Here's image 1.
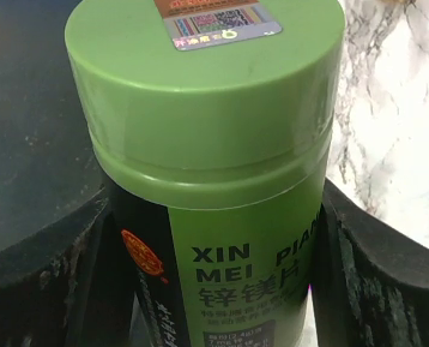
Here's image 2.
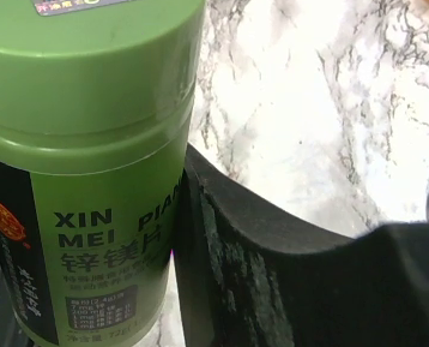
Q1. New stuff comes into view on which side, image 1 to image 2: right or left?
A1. right

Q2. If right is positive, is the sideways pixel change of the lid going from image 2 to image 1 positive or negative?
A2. positive

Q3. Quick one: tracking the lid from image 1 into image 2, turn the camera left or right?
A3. left

